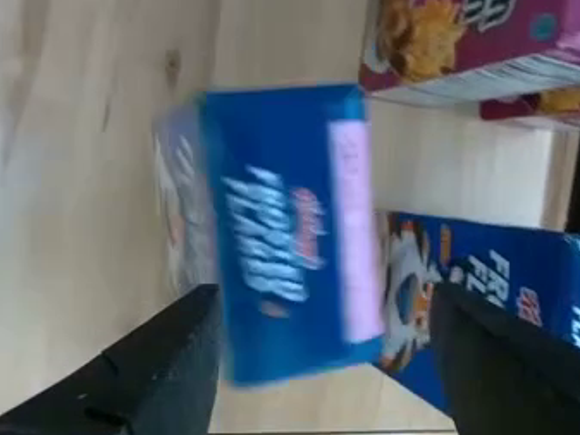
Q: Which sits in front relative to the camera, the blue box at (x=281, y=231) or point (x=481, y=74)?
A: Looks like the blue box at (x=281, y=231).
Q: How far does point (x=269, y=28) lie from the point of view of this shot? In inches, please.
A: 10.0 in, roughly.
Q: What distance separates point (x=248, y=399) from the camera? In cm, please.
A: About 26.5 cm.
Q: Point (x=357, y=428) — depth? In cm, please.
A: It's roughly 28.7 cm from the lens.
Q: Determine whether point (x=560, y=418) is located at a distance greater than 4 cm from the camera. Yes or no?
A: Yes
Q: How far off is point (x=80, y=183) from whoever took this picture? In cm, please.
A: Somewhere near 27.3 cm.
